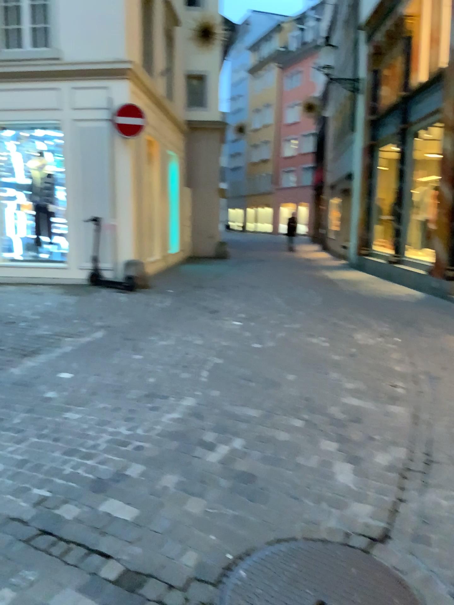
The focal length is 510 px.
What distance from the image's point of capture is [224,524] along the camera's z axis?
7.07 feet

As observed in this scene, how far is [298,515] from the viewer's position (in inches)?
88.0

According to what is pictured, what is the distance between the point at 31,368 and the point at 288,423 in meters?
2.30

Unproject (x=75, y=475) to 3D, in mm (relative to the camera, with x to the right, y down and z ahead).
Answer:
(-745, 888, 2502)

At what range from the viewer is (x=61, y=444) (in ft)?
9.29

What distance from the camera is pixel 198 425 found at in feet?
10.1

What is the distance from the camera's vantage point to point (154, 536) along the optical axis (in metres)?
2.07

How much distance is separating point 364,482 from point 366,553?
52 cm

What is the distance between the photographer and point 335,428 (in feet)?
10.2

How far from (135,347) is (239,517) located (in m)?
2.78

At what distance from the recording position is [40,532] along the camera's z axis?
6.78 feet

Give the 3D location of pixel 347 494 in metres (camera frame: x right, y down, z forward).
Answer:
(0.58, 0.94, 2.40)

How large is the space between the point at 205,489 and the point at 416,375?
2358 millimetres

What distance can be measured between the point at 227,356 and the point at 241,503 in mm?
2199

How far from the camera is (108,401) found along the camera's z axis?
3.45m

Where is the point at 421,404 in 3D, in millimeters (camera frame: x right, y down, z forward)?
(1353, 752, 3510)

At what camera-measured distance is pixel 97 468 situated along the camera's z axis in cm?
256
